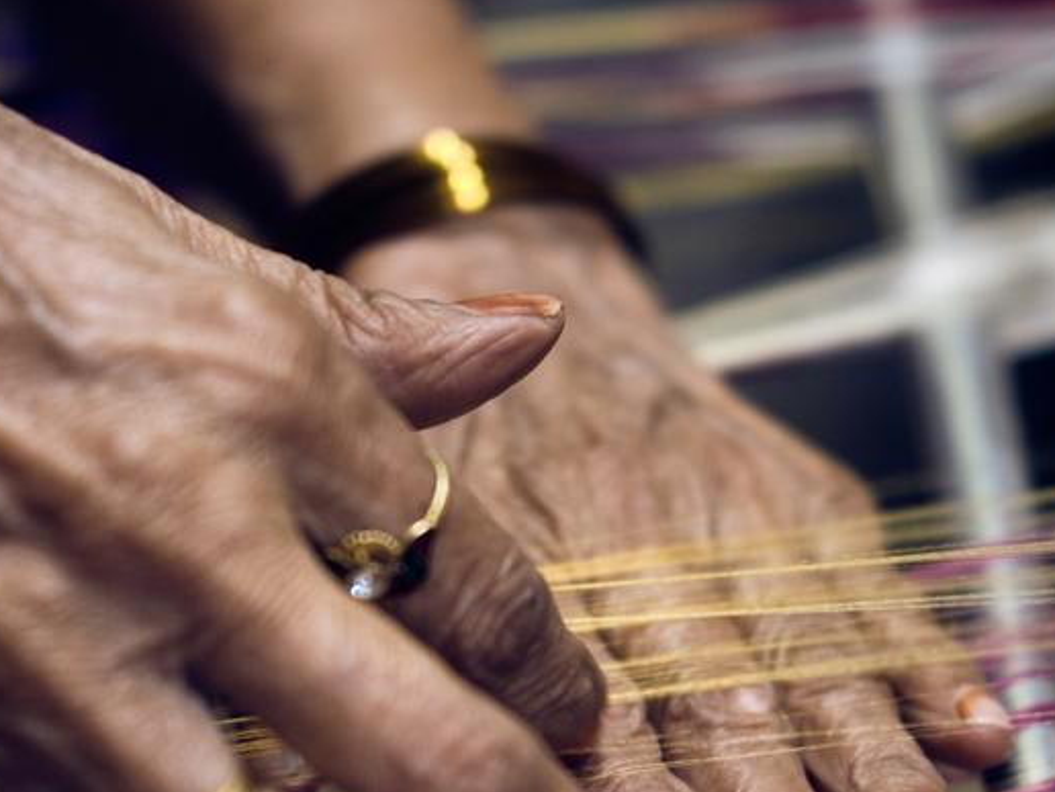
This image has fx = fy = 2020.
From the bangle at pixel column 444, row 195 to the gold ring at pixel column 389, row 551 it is 17 cm.
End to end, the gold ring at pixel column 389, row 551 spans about 2 cm.
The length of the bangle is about 6 cm.
